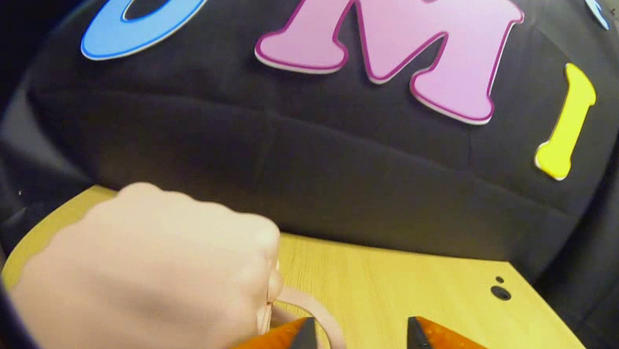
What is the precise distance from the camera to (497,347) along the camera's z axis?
22.6 cm

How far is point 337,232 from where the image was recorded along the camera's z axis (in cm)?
46.0

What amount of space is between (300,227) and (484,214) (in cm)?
36.7

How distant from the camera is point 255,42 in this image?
293 millimetres

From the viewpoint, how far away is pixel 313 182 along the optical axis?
15.84 inches

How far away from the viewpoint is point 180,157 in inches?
15.29

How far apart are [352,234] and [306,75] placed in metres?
0.33

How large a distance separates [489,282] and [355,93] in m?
0.51

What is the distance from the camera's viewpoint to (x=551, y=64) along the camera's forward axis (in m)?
0.27

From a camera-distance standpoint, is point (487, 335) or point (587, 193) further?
point (587, 193)

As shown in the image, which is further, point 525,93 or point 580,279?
point 580,279

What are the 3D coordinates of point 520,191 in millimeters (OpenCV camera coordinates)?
(417, 24, 382)

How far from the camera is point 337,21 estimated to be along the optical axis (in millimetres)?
278

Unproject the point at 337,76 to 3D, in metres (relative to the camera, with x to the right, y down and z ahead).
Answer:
(0.030, -0.147, 0.316)

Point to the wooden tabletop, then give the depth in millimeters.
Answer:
(397, 305), 329 millimeters

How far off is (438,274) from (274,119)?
0.44m

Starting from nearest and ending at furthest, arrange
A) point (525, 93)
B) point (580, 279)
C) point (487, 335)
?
point (487, 335)
point (525, 93)
point (580, 279)

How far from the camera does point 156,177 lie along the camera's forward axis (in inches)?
16.54
